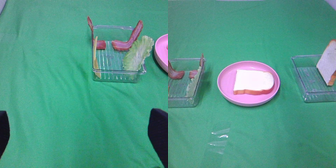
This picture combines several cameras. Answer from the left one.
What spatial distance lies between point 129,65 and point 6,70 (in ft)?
1.109

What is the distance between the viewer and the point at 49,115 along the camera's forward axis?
1.289 ft

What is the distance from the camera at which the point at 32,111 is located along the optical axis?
0.397 metres

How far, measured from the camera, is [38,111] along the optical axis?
1.301 feet

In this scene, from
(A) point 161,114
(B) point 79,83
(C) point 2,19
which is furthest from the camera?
(C) point 2,19

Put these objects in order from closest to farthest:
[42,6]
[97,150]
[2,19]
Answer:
[97,150]
[2,19]
[42,6]

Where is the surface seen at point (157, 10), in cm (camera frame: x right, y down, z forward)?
(29.3, -29.5, 69.8)

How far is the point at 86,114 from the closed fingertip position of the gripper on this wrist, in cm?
28.2

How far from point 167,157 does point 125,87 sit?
1.173 feet

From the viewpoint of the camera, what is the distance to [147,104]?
42.9 centimetres

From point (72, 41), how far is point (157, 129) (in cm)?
47.8

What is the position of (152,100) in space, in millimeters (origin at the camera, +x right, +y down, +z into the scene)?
(167, 41, 436)

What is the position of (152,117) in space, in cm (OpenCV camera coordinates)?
(4.5, 2.2, 11.9)

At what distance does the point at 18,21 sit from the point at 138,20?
0.439m

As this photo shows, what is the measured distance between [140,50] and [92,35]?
14.1 centimetres

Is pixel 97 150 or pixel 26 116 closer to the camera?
pixel 97 150

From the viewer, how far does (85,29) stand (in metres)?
0.596

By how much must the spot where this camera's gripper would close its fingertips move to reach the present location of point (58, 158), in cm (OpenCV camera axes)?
(-4.6, 11.7, 21.9)

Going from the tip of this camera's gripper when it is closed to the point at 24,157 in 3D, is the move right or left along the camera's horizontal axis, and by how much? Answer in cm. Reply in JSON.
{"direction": "left", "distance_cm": 11.1}

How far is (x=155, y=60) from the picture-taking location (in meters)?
0.524

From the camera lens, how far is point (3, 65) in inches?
18.73

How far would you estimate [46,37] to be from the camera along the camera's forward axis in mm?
561

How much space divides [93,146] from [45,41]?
354 millimetres

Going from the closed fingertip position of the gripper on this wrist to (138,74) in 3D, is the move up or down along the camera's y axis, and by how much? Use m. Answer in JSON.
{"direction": "up", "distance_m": 0.052}

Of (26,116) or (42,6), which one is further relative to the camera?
(42,6)

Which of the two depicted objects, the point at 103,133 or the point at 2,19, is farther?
the point at 2,19

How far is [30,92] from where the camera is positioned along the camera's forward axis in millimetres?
428
